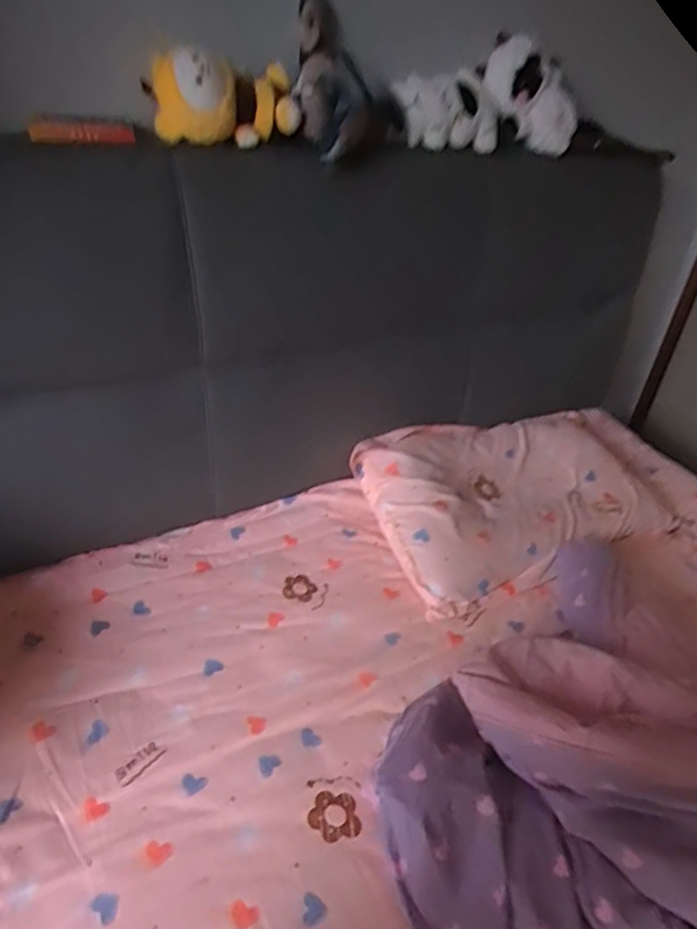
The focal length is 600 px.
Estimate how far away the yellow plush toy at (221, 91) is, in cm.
94.8
